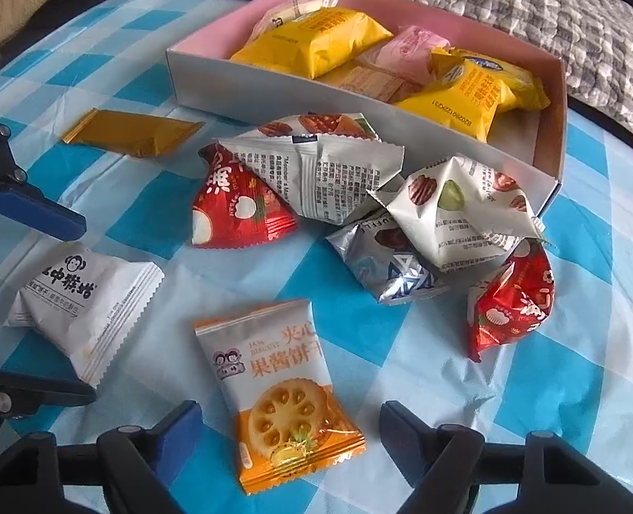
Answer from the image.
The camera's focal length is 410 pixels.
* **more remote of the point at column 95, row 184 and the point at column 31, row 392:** The point at column 95, row 184.
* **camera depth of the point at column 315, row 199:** 180 mm.
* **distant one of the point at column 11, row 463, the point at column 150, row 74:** The point at column 150, row 74.
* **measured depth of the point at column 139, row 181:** 234 mm.
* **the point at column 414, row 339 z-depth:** 175 mm.
